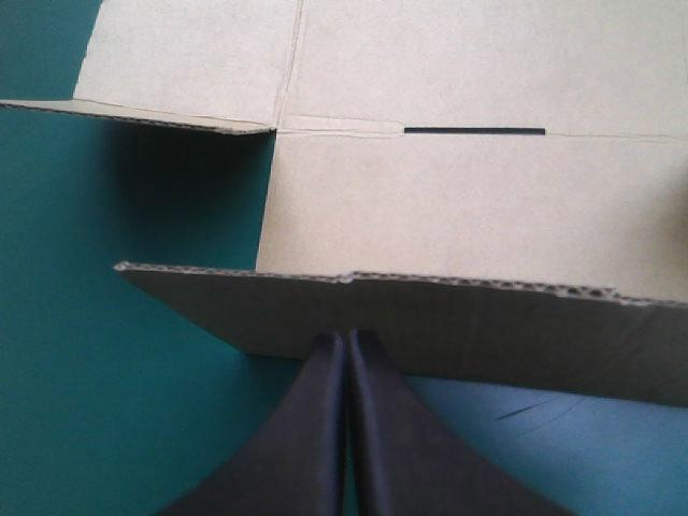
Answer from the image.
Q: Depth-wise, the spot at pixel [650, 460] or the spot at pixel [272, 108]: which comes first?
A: The closer one is the spot at pixel [650, 460].
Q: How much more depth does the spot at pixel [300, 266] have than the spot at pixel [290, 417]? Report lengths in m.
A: Roughly 0.147 metres.
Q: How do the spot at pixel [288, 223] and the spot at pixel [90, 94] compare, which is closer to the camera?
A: Pretty sure it's the spot at pixel [288, 223].
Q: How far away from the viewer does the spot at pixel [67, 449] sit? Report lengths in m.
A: Its depth is about 0.222 metres.
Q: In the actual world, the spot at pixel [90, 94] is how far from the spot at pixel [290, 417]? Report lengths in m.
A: Somewhere around 0.245 metres.
